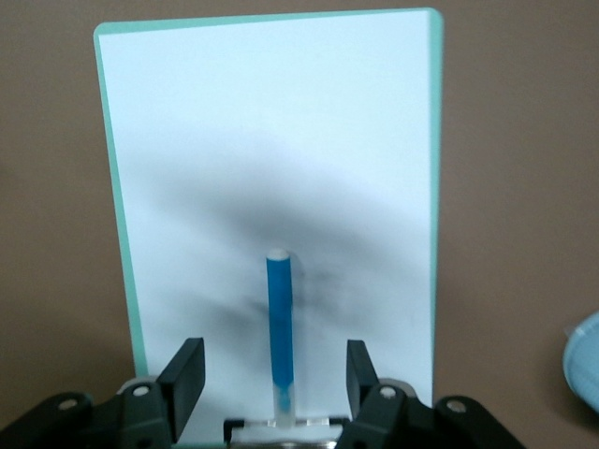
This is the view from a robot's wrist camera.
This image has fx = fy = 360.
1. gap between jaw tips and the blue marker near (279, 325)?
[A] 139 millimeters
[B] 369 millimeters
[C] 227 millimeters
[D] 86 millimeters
D
